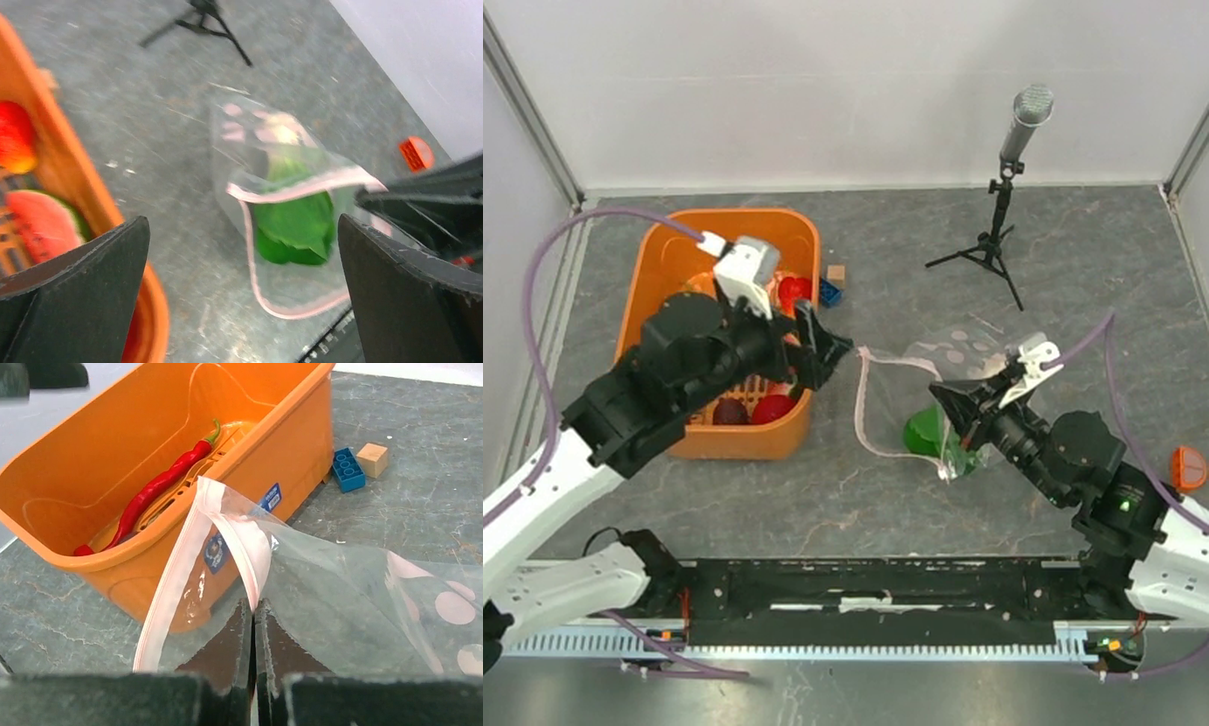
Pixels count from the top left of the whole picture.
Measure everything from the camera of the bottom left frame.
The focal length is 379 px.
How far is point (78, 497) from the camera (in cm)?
50.3
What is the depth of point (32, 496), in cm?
45.1
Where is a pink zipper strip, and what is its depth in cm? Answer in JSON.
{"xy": [235, 540], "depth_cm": 14.6}
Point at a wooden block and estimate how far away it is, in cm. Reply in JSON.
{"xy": [371, 459], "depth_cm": 47.8}
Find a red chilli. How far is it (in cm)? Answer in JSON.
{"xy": [161, 483], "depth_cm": 55.2}
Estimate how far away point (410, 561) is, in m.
0.406
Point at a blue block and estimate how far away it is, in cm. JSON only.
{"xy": [347, 470], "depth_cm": 48.8}
